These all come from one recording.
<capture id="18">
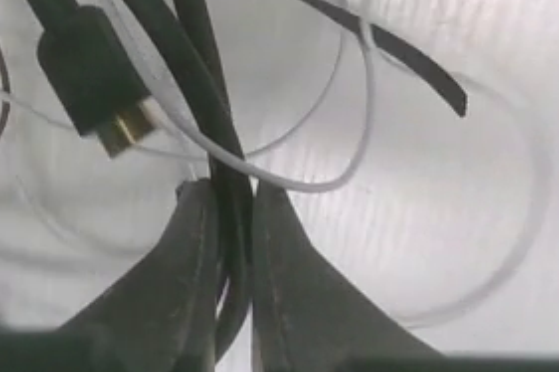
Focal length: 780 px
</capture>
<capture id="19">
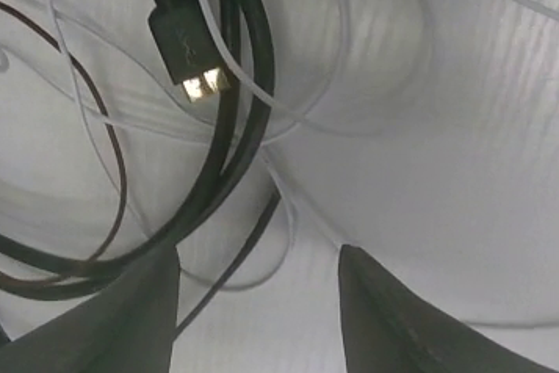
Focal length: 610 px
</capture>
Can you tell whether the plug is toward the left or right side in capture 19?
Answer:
left
